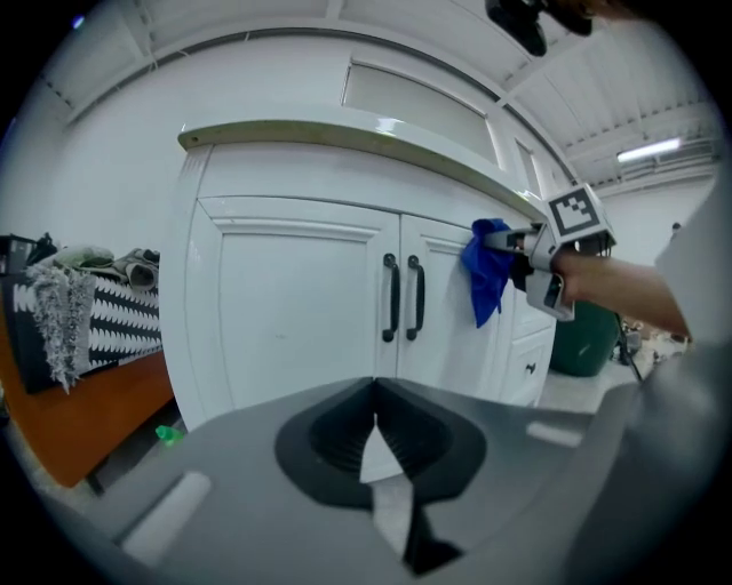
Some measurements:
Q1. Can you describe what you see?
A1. A hand-held gripper is holding a blue cloth against the front of a white cabinet with dark handles, with another gripper in the foreground and a pile of fabrics off to the left.

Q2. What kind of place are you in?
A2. An indoor room with white walls

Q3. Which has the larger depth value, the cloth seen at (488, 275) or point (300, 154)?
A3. cloth seen at (488, 275)

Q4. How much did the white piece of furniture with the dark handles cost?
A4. I can't tell its price from a photo.

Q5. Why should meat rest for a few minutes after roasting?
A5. Resting helps the meat hold on to its juices when it is sliced.

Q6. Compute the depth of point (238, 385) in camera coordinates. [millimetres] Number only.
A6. 180

